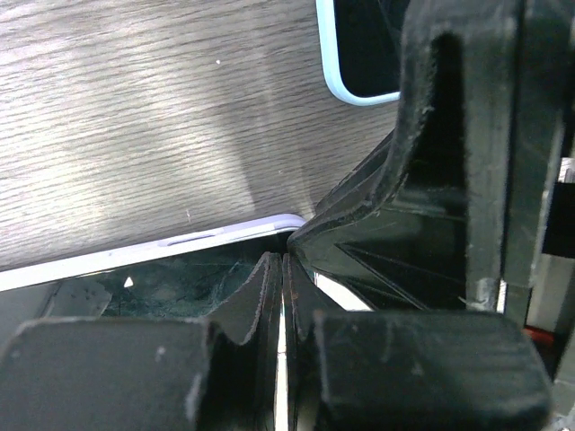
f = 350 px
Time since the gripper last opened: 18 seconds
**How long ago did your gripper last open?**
My gripper last opened 18 seconds ago.

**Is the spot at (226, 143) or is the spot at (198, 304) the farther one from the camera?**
the spot at (198, 304)

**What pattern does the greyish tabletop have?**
Wood grain streaks

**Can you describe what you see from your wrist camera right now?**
I see a greyish wood-grain surface with dark, flat objects that have pale rims and rounded corners, one near the top and another lower down. Large black gripper parts fill the bottom and right of the view, with their tips close to the rim of the lower object.

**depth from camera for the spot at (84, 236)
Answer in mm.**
142 mm

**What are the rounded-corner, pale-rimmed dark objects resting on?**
A wood-grain surface

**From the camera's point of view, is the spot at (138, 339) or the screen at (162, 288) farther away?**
the screen at (162, 288)

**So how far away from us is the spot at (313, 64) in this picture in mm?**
136 mm

